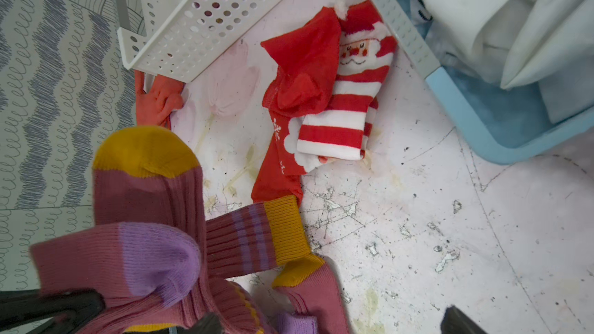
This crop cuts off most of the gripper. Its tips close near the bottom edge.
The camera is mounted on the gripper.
**Question:** if the hand moves 20cm straight ahead, does it still fall short of the blue basket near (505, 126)
True or false?
**Answer:** false

**Question:** if the hand moves 8.7cm straight ahead, does it still fall short of the sock near (332, 130)
True or false?
**Answer:** true

**Question:** How should I move — left/right, up/down — so the gripper aims at the sock near (332, 130)? Measure in cm.
**Answer:** right: 0.2 / up: 3.6

**Question:** If the end effector should aim straight at the blue basket, what in-plane move is needed? Measure in cm.
**Answer:** right: 14.0 / up: 4.9

